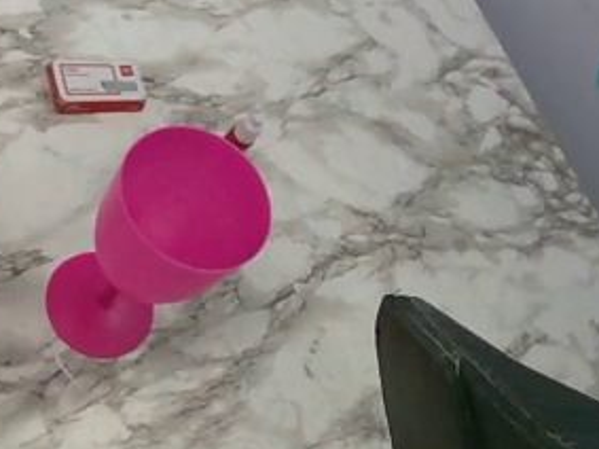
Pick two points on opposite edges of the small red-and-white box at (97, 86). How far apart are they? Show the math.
True span ≈ 7.1 cm
Edges: (51, 86), (144, 86)
Span in the image = 144 - 51 = 93 px
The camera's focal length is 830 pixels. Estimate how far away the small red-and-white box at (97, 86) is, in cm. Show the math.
Distance = focal length * true span / span in the image = 830 * 7.1 / 93 = 63.4 cm
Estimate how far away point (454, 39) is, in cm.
85.1
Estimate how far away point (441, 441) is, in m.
0.111
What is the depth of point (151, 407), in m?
0.540
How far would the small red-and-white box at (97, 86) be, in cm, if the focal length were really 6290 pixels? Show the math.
Distance = focal length * true span / span in the image = 6290 * 7.1 / 93 = 480.2 cm
